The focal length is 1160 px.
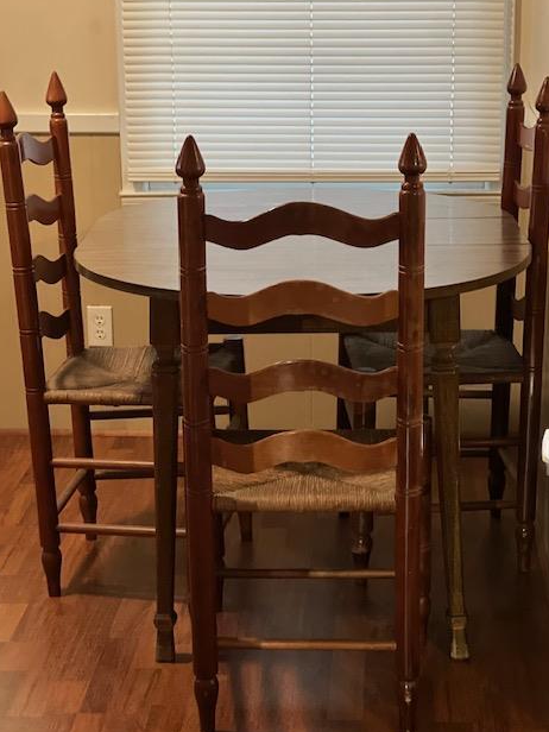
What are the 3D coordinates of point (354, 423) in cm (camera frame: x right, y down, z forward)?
(18, 13, 258)

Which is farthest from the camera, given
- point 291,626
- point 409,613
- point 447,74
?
point 447,74

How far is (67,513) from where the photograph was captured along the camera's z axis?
3.08m

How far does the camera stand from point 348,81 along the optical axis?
326 centimetres

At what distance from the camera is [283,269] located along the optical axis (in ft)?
7.68

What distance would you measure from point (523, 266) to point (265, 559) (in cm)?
98

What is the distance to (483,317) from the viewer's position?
3390mm

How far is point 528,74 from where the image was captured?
3197mm

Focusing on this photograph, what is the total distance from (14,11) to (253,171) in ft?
2.62

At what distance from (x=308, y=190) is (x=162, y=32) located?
0.63 meters

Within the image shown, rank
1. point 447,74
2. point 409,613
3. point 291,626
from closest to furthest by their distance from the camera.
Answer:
point 409,613 < point 291,626 < point 447,74

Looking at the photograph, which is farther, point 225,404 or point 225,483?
point 225,404

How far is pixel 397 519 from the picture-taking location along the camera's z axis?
2027 mm

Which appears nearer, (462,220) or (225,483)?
(225,483)

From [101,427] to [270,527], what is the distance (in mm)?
862

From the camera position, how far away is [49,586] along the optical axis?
2.66m

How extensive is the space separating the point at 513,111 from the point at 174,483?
1.21 m

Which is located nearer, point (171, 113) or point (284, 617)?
point (284, 617)

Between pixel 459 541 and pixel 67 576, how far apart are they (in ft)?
3.15

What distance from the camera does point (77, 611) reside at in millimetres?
2601

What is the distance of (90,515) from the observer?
300 cm

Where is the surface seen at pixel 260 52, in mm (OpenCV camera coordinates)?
(-38, -873, 3243)

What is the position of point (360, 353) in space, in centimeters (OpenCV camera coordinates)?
(20, -3, 268)
